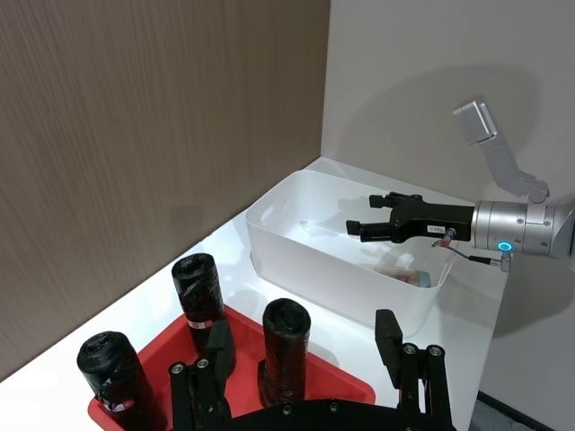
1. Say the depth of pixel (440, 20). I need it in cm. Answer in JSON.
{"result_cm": 68}
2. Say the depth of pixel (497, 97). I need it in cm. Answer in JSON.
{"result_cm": 68}
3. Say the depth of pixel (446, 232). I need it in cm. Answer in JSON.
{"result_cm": 42}
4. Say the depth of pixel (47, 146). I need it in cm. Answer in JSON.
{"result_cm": 40}
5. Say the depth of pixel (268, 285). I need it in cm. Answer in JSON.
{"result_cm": 59}
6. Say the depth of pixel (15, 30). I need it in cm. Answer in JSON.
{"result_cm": 34}
